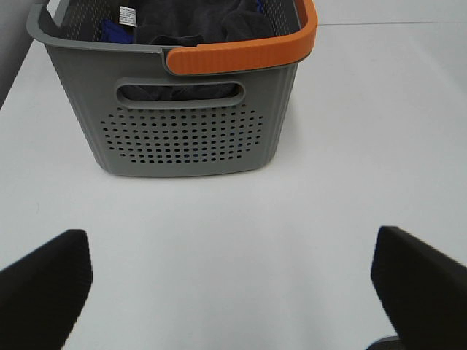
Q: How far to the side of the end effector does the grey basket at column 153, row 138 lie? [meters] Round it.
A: Left by 0.08 meters.
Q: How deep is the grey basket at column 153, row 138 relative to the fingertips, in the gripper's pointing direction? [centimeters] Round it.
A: ~27 centimeters.
